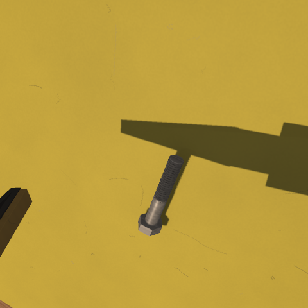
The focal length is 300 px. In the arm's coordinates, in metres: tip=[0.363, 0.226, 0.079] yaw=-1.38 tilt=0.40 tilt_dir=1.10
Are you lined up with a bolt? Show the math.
Bolt: pixel (160, 197)
Spot straight below the gripper: (212, 160)
Error right in the picture ~ -0.020 m
Error up in the picture ~ -0.017 m
Picture right, in the arm's axes = (cos(yaw), sin(yaw)) = (cos(-1.38), sin(-1.38)) = (0.190, -0.982)
Picture up, in the arm's axes = (-sin(yaw), cos(yaw)) = (0.982, 0.190)
Move = error right * picture right + error up * picture up = -0.020 * (0.190, -0.982) + (-0.017) * (0.982, 0.190) = (-0.020, 0.016) m
New position = tip + move = (0.363, 0.226) + (-0.020, 0.016) = (0.343, 0.242) m
Distance to move = sqrt((-0.020)**2 + 0.016**2) = 0.026 m
Lined up (within 0.02 m)? 0.026 >= 0.02, so no
